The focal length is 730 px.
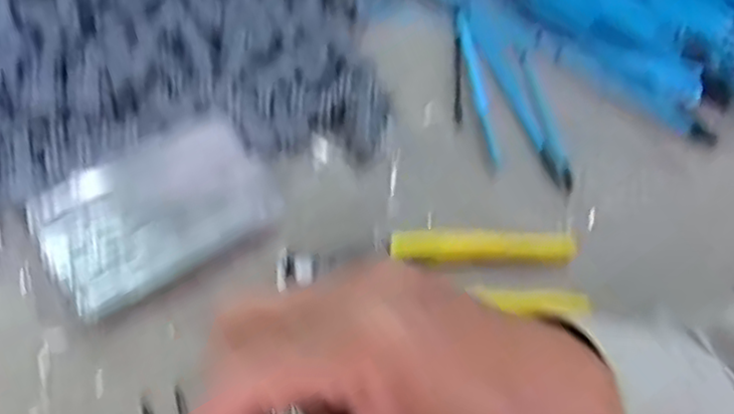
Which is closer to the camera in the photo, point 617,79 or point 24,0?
point 24,0

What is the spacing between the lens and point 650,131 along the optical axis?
475 mm

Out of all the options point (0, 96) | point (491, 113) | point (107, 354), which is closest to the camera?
point (107, 354)

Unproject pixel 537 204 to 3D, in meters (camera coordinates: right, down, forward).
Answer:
(0.104, -0.002, 0.444)

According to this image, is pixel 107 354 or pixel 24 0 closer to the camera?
pixel 107 354

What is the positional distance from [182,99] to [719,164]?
34.4 centimetres

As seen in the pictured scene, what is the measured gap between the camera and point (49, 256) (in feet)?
1.293

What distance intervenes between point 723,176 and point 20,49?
442 mm

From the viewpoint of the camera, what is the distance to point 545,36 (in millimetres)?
513

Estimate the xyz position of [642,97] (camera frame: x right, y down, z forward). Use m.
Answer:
(0.184, -0.073, 0.485)

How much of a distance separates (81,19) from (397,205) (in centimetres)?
22.2

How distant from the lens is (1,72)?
42.8cm

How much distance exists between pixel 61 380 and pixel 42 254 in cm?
7.6

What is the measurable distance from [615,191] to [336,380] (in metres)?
0.310

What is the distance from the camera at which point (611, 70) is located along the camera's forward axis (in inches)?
19.26

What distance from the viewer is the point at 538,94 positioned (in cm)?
49.1

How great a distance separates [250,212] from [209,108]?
0.081 metres

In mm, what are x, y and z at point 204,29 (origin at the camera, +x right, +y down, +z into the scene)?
(-108, -118, 482)

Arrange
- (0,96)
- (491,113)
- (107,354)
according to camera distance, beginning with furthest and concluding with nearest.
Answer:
1. (491,113)
2. (0,96)
3. (107,354)

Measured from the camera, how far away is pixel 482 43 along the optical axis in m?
0.515

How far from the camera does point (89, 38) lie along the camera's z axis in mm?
441

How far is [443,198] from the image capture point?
17.35 inches
